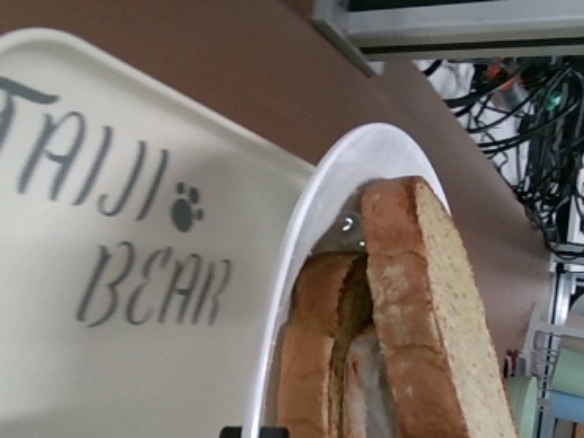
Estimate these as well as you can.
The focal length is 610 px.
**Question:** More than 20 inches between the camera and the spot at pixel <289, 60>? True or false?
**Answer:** False

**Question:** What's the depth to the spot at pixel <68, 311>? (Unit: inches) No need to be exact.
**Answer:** 8 inches

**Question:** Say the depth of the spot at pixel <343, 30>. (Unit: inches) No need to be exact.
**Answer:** 14 inches

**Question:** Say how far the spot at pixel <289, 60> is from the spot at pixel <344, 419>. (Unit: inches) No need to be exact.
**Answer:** 8 inches

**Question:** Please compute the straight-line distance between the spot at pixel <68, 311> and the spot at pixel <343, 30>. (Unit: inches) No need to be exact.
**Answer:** 9 inches

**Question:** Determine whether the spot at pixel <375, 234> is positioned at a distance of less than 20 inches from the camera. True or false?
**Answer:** True

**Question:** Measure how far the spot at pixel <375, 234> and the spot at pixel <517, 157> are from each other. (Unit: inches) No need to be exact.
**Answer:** 33 inches

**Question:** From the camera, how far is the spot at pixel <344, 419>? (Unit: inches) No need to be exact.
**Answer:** 7 inches

